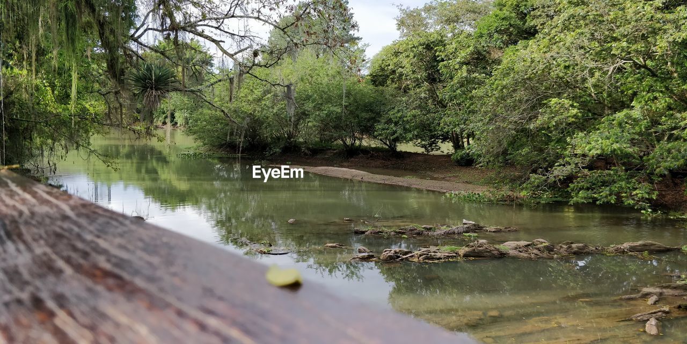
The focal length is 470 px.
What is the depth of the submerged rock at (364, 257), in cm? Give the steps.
Opposite edges: (352, 258), (377, 258)
True size ≈ 37.0 cm
Apparent size = 377 - 352 = 25 px
Distance from the camera = focal length * true size / apparent size = 470 * 37.0 / 25 = 695.6 cm
